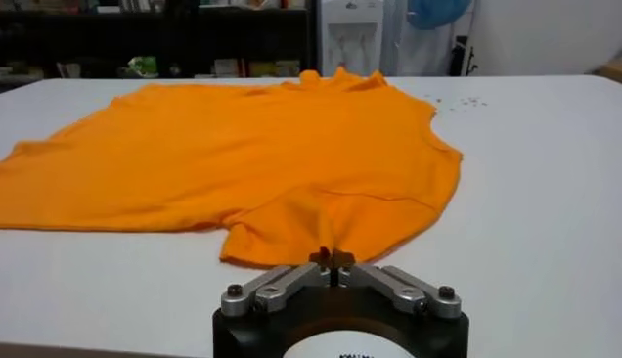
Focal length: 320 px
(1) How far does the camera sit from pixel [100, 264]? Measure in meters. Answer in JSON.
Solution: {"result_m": 0.245}
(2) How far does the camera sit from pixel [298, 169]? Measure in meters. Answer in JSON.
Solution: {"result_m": 0.351}
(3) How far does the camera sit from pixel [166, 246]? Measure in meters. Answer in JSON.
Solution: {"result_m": 0.259}
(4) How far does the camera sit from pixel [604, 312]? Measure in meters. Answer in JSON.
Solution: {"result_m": 0.195}
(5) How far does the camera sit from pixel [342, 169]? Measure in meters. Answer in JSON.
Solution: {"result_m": 0.348}
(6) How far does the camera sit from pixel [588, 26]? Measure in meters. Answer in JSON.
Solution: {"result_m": 1.797}
